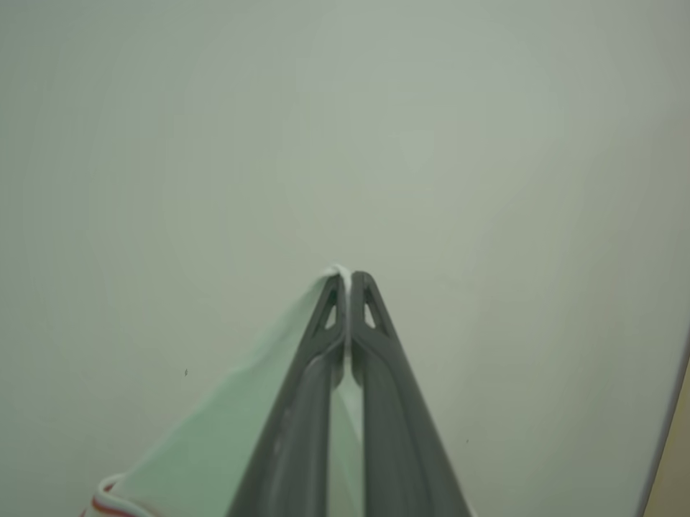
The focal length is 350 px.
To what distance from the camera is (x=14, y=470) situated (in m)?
0.39

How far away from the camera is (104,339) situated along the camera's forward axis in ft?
1.46

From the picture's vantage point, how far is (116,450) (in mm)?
446

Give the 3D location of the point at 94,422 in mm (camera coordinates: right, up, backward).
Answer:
(-329, -216, -436)

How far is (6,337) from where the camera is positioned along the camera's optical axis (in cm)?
39.7

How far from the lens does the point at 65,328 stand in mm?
425

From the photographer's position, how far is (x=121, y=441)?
0.45m

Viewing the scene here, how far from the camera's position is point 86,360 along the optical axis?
43.4 cm

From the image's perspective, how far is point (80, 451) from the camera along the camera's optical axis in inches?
16.80

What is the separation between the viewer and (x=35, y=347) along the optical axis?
410 millimetres
